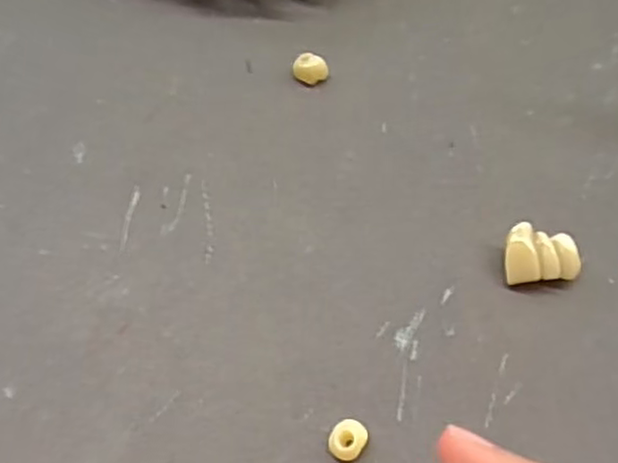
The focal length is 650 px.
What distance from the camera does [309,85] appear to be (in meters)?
0.211

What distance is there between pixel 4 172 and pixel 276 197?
0.267 ft

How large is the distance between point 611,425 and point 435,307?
47 mm

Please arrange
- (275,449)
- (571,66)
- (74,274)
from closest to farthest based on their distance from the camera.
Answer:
(275,449), (74,274), (571,66)

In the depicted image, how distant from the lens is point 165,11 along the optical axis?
23.3 cm

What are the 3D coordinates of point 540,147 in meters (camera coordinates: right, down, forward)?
(0.068, -0.025, 0.195)

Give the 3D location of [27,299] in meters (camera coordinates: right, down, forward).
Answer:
(-0.073, 0.018, 0.167)

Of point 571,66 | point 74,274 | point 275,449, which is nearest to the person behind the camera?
point 275,449

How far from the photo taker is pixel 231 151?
19.6 centimetres

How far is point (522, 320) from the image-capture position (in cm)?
16.4

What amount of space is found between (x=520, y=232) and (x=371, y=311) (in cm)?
4.3

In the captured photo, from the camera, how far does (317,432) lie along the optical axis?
5.90 inches

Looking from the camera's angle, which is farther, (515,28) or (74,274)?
(515,28)

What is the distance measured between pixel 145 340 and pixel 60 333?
0.86 inches

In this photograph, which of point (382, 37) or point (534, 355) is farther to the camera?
point (382, 37)

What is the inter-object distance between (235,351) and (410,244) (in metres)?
0.054

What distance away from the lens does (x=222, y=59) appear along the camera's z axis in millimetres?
218

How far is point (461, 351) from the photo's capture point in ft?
0.511

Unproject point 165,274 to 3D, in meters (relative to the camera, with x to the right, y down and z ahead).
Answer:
(-0.038, 0.011, 0.172)

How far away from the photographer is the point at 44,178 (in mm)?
188

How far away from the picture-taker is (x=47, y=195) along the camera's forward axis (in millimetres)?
185

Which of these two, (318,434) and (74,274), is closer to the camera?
(318,434)

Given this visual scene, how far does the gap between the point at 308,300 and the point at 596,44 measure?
136 millimetres
